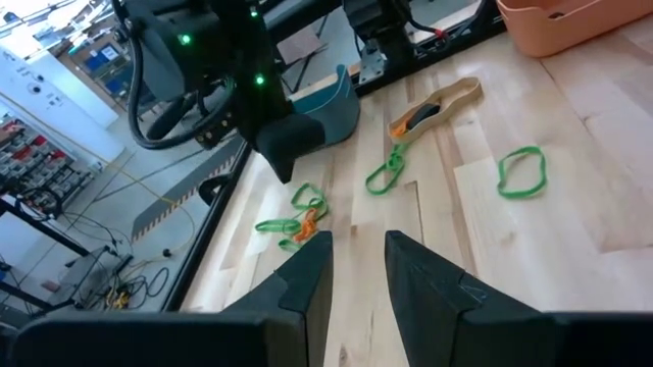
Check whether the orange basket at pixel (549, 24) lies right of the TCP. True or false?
true
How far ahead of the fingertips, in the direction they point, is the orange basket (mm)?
about 344 mm
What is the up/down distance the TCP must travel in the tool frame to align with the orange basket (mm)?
104 mm up
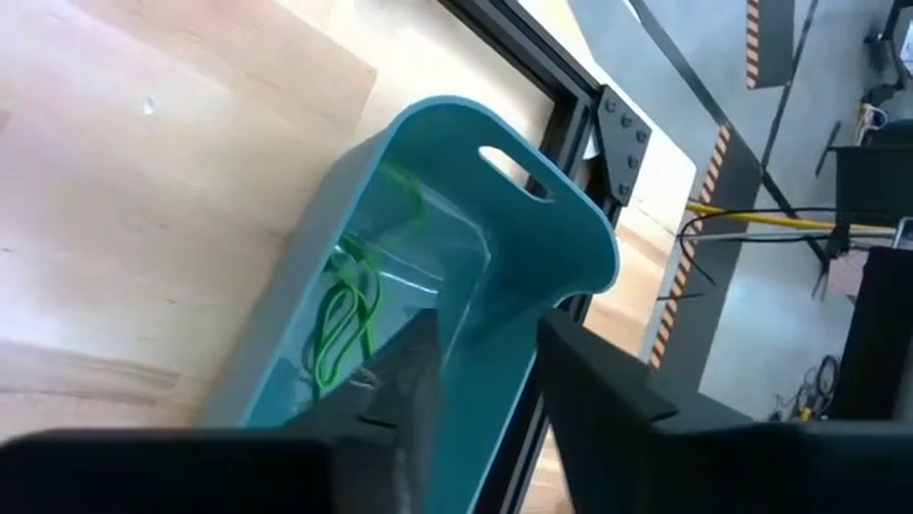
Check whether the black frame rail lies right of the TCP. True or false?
true
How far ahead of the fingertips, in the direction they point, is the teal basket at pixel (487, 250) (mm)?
about 167 mm
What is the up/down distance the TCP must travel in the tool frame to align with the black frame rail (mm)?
36 mm up
